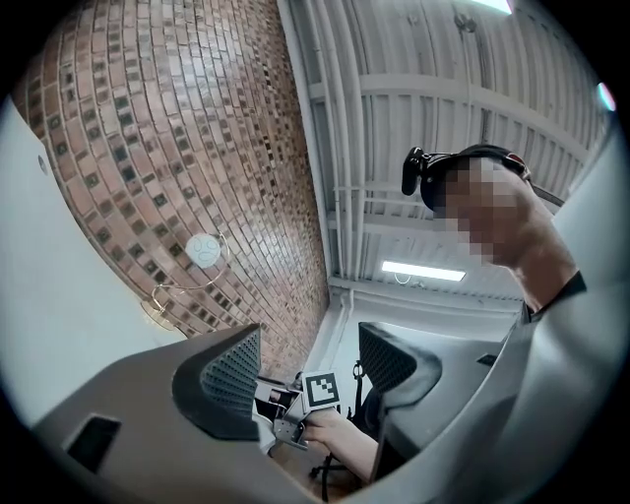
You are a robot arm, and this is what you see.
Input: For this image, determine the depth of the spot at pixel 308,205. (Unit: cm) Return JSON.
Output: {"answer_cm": 156.3}
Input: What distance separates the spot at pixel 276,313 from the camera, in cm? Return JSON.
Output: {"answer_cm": 127.6}
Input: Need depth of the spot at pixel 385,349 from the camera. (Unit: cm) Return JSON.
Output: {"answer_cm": 7.6}
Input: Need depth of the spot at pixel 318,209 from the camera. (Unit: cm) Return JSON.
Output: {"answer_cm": 179.2}
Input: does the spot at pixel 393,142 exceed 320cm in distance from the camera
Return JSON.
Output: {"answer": false}
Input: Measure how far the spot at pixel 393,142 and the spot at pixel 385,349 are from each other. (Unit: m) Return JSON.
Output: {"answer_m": 2.112}
